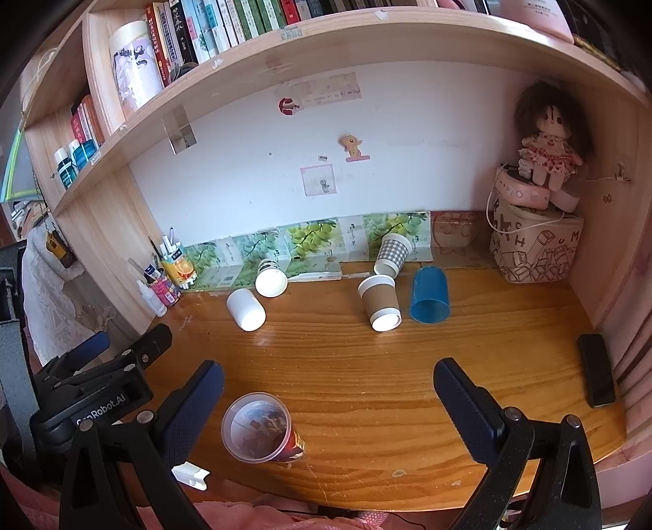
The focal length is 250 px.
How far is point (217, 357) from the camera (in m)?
0.482
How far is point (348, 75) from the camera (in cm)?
34.7
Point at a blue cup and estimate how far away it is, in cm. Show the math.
Pixel: (428, 308)
Edges: (430, 266), (430, 323)
Size in pixels = 323 - 266 = 57 px
Physical size ~ 10.6 cm
Distance from the camera = focal length * physical size / size in pixels = 250 * 10.6 / 57 = 46.5 cm
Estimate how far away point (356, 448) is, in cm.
30.3
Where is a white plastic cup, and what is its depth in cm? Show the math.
Pixel: (243, 306)
Edges: (233, 318), (258, 301)
Size in pixels = sqrt((258 - 233)**2 + (318 - 301)**2) = 30 px
Physical size ~ 6.3 cm
Distance from the camera = focal length * physical size / size in pixels = 250 * 6.3 / 30 = 52.5 cm
